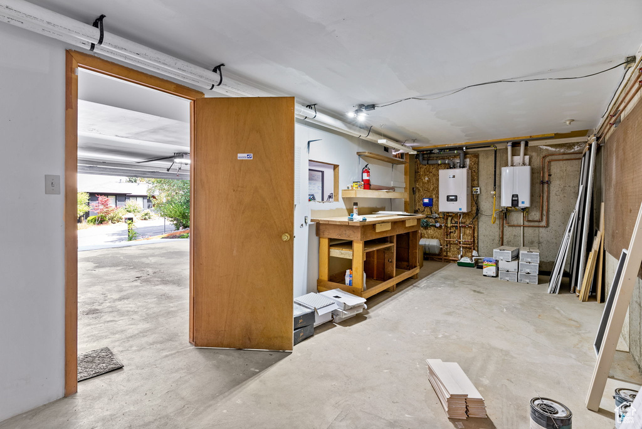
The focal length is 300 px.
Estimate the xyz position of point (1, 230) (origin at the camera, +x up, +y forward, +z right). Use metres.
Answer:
(-0.09, 1.73, -1.84)

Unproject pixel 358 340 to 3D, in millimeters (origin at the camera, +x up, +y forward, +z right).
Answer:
(-1194, 2836, 353)

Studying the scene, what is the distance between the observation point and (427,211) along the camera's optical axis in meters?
6.89

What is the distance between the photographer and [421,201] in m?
6.91

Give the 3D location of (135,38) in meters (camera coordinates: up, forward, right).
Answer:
(1.27, 2.17, -1.34)

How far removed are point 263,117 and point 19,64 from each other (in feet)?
4.99

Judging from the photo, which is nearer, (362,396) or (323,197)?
(362,396)

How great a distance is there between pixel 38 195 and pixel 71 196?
6.2 inches

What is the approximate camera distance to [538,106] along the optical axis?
3689 mm

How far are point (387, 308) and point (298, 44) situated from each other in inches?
118

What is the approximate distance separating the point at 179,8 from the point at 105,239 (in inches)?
501

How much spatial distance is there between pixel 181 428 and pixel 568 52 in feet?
12.3

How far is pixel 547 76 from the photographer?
279 cm

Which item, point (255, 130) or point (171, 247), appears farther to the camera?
point (171, 247)

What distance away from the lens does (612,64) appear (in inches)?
99.3

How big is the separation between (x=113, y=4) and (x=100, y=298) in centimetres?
370

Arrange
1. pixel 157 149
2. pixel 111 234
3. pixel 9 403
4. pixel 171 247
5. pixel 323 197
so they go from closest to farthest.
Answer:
pixel 9 403, pixel 323 197, pixel 157 149, pixel 171 247, pixel 111 234

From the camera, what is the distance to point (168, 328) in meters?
3.11

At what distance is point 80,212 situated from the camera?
1368 centimetres

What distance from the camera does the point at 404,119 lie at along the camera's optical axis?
4.29 meters

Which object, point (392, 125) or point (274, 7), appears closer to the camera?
point (274, 7)

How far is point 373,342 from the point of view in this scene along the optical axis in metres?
2.81

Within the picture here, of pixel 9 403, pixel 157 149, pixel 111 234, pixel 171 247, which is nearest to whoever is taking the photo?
pixel 9 403
